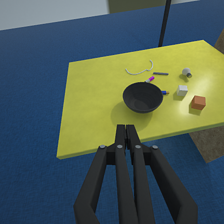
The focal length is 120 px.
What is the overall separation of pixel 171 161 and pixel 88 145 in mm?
982

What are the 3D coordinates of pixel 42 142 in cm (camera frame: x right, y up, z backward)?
(-75.8, -33.8, -135.6)

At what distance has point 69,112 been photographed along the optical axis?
0.473m

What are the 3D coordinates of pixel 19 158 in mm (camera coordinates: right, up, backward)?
(-940, -470, -1287)

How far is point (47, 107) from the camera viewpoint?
1670 millimetres

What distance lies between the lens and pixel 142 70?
1.882ft

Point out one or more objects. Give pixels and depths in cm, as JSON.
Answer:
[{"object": "plug", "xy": [165, 92], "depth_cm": 45.6}, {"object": "bulb", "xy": [186, 72], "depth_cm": 49.0}, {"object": "cube", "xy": [182, 90], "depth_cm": 42.7}, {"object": "bowl", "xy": [142, 97], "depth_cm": 46.3}, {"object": "battery", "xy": [150, 79], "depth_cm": 50.8}, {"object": "block", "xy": [198, 102], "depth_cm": 38.7}]

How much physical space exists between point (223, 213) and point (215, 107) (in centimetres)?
96.1

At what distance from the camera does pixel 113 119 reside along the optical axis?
1.395ft

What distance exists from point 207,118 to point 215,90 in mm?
153

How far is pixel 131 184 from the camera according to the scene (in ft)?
3.280

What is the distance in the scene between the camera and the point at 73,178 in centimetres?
109.4

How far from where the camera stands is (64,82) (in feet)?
6.400

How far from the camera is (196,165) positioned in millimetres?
1007

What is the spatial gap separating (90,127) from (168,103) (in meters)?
0.298
